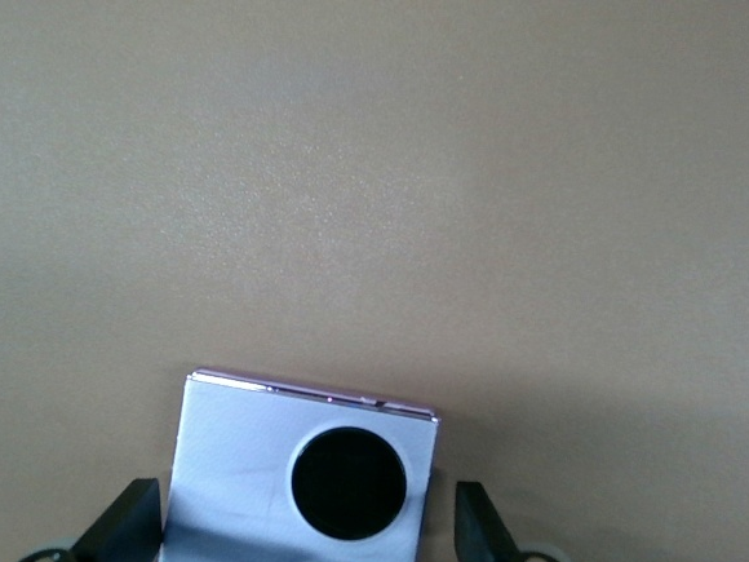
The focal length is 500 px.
range to the lavender-white phone seen at (300, 496) from gripper tips (cm):
2.3
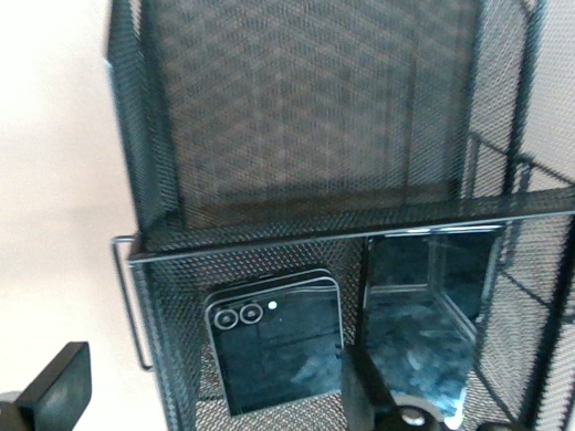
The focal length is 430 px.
range to the black flip phone seen at (272, 343) from gripper tips (cm):
7.5
